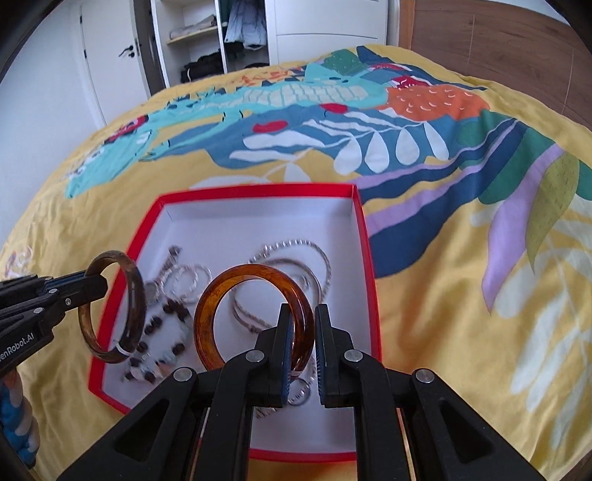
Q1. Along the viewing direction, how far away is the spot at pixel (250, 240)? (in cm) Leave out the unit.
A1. 21.5

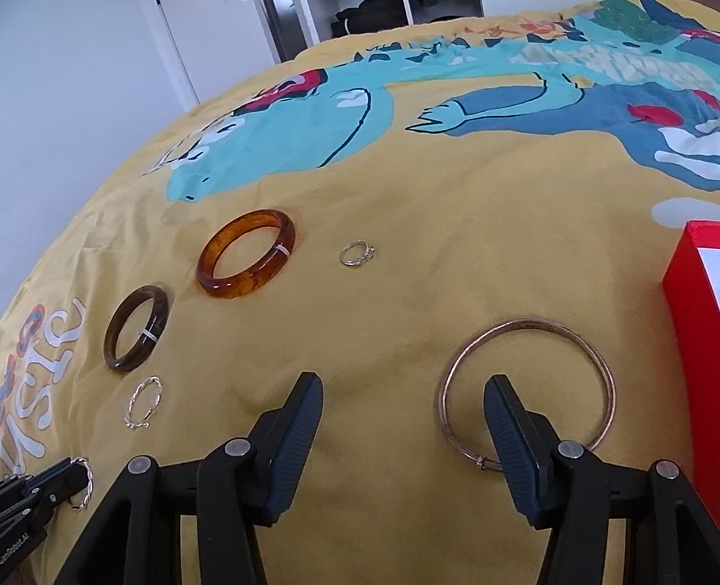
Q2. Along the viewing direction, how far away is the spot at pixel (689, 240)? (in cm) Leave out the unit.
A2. 9.2

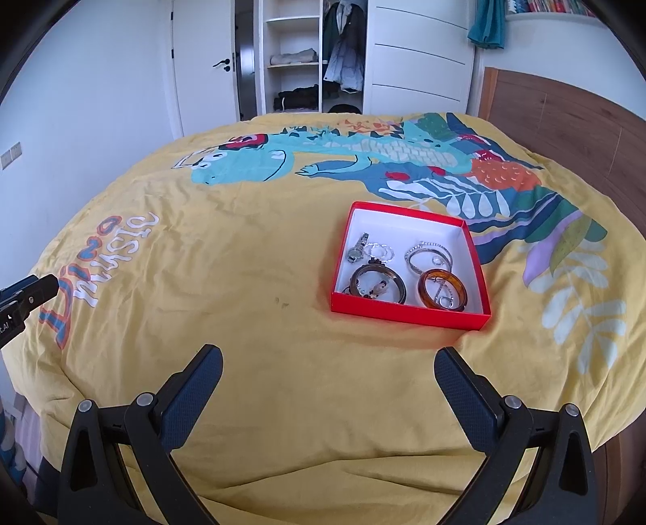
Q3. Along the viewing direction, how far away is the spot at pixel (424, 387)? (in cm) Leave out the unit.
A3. 22.1

